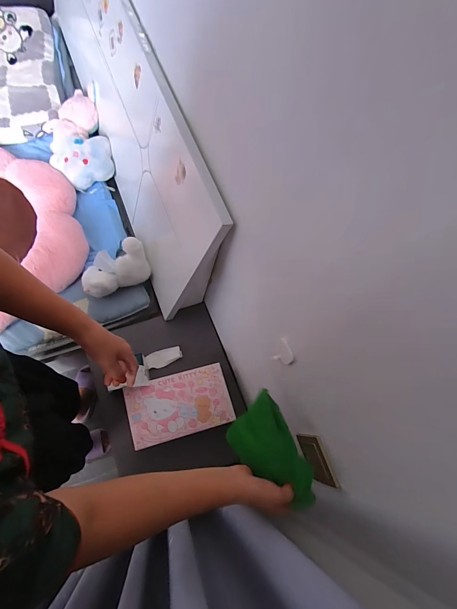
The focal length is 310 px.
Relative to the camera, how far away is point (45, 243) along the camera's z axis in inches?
37.26

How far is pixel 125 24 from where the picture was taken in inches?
33.04

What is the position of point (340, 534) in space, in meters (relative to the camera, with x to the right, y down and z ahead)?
(0.210, 0.444, 0.583)

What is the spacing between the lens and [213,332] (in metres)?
0.98

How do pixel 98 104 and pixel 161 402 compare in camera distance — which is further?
pixel 98 104

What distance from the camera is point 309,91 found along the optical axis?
1.42m

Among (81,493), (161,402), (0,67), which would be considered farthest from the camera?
(0,67)

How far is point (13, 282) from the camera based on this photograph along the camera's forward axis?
39.0cm

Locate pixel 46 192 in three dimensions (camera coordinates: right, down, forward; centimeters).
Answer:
(-62.4, -37.4, 101.6)

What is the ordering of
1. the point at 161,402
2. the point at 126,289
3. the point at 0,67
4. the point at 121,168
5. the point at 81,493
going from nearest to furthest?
the point at 81,493, the point at 161,402, the point at 126,289, the point at 121,168, the point at 0,67

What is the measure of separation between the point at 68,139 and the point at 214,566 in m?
1.36

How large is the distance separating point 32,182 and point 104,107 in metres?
0.43

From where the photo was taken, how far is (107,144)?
111.6 cm

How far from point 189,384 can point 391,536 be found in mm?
524

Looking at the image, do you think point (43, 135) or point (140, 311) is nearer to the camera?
point (140, 311)

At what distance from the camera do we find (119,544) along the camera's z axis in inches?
13.35

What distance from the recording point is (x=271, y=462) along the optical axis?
50.3cm

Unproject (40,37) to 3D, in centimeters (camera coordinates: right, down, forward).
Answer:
(-82.5, -114.5, 133.8)

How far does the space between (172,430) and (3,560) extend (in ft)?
2.06

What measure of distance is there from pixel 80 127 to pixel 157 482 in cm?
129.6

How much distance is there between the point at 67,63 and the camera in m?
1.40

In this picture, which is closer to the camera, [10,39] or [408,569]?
[408,569]

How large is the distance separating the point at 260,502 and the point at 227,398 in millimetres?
389
